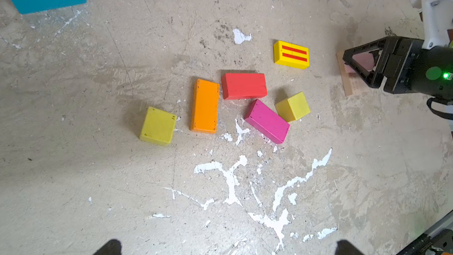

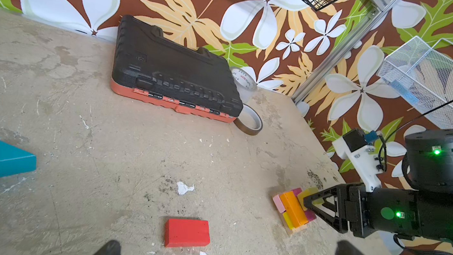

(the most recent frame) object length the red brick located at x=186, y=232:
6.2 cm
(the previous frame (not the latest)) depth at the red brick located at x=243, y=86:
28.0 cm
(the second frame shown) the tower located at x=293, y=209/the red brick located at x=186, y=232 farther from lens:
the tower
